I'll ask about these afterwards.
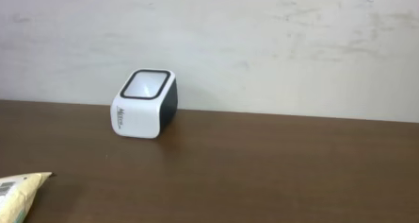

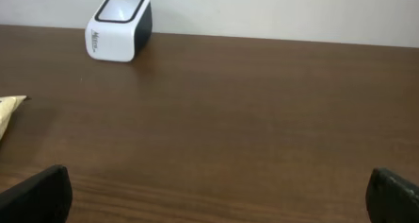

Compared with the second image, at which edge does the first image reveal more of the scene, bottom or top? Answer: top
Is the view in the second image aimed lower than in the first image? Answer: yes
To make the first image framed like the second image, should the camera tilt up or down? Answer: down
